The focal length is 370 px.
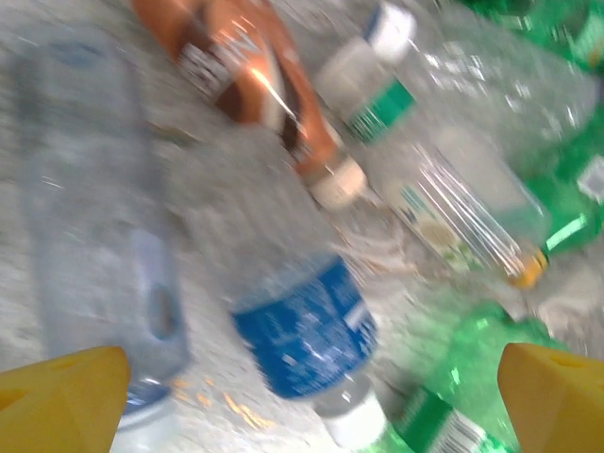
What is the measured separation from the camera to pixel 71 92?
0.486 ft

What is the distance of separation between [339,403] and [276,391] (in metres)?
0.034

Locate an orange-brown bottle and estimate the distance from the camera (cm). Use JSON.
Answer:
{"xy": [250, 76], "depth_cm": 17.6}

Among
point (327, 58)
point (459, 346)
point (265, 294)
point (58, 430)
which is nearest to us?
point (58, 430)

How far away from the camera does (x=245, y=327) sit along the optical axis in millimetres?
165

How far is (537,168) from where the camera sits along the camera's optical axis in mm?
265

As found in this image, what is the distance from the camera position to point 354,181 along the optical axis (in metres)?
0.212

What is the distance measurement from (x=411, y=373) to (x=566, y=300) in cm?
15.8

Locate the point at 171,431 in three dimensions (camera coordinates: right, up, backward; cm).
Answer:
(-5.8, -8.8, -15.8)

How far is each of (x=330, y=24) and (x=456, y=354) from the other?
232 millimetres

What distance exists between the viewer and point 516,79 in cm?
25.0

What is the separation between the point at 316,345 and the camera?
6.24 inches

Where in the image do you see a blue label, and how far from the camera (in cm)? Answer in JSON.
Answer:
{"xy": [297, 330], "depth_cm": 15.8}

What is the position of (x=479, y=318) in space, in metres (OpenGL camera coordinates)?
(0.105, -0.055, -0.223)

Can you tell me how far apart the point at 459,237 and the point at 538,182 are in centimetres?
9.0

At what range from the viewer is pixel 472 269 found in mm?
238

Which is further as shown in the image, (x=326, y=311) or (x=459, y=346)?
(x=459, y=346)

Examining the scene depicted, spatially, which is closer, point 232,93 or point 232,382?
point 232,93

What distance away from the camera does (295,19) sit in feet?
0.806
